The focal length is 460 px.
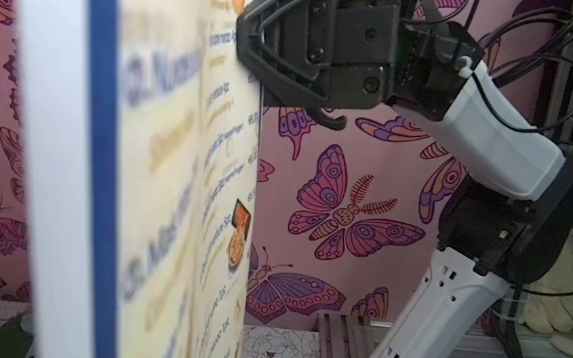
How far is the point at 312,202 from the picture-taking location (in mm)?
801

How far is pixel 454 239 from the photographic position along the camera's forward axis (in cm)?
54.8

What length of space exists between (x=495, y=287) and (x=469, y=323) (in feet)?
0.153

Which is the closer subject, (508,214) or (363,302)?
(508,214)

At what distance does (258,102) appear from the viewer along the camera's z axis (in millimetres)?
225

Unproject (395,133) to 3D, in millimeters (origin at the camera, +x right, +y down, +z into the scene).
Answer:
(150, -63, 750)

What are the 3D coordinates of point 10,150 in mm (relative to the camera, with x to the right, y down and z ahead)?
(-530, -53, 784)

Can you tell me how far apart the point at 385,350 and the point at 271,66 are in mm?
437

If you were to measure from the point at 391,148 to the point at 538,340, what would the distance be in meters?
0.395

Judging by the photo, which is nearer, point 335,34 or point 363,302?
point 335,34

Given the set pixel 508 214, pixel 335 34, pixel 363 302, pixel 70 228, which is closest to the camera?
pixel 70 228

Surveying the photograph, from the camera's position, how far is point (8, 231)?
2.818ft

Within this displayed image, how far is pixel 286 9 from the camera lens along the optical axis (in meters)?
0.214

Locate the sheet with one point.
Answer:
(156, 211)

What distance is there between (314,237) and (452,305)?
0.320 meters

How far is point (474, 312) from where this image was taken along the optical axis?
1.784 ft

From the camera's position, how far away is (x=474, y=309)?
0.542 m

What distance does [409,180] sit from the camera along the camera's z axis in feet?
2.566
